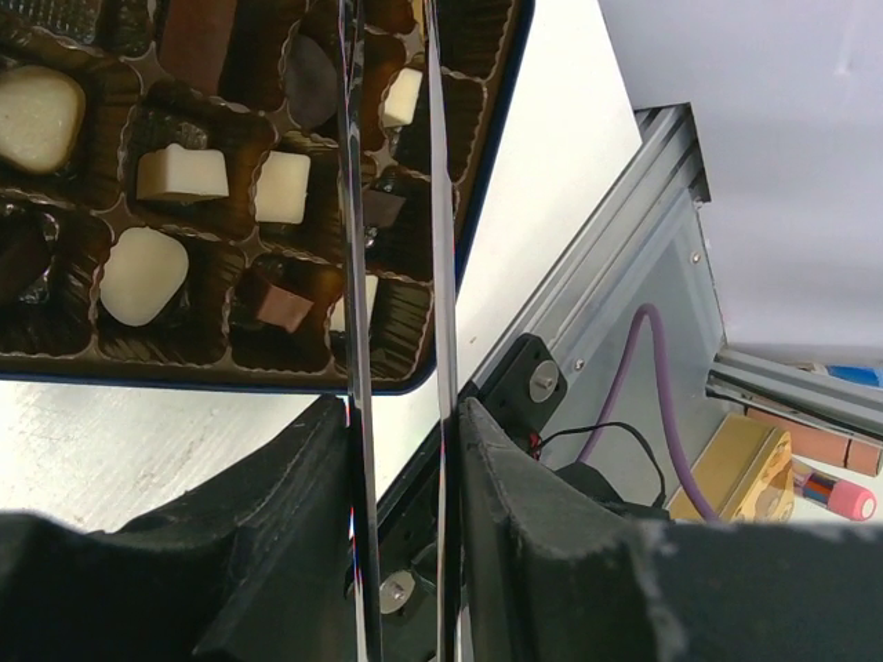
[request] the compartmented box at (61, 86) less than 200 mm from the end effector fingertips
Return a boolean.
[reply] True
